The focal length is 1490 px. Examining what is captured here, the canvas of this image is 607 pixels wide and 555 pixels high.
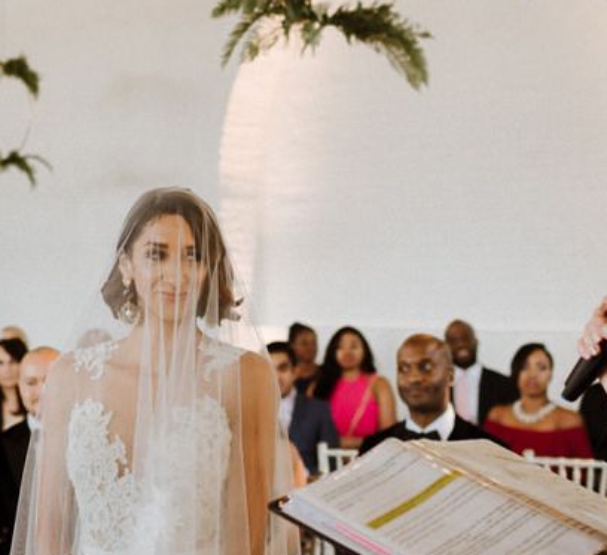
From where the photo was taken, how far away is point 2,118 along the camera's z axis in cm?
1160

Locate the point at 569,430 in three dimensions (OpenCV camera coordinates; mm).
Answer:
(1305, 753, 7327)

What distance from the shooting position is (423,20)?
32.1 ft

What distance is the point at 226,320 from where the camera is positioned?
136 inches

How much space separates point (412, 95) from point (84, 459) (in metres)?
7.16

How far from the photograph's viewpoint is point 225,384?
3.28 meters

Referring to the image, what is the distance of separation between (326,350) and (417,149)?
158 centimetres

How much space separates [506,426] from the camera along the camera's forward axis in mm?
7468

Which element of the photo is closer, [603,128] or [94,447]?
[94,447]

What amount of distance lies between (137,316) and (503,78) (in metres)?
6.59

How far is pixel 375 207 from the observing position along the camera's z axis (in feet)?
33.7

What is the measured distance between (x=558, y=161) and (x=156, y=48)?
278 centimetres

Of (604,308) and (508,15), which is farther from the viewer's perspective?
(508,15)

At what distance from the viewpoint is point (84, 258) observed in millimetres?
10493

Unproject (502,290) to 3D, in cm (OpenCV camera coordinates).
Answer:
(129, 9, 969)

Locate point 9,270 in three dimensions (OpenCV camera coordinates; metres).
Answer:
(-2.27, -0.06, 11.50)

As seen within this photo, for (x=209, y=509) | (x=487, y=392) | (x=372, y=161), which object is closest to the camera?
(x=209, y=509)

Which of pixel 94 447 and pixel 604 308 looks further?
pixel 94 447

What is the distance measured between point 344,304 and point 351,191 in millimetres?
784

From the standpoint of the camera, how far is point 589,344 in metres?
2.05

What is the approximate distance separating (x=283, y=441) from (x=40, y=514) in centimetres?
58

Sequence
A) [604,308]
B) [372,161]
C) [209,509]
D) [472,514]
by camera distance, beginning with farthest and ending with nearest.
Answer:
[372,161], [209,509], [604,308], [472,514]

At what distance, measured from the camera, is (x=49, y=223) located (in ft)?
36.4
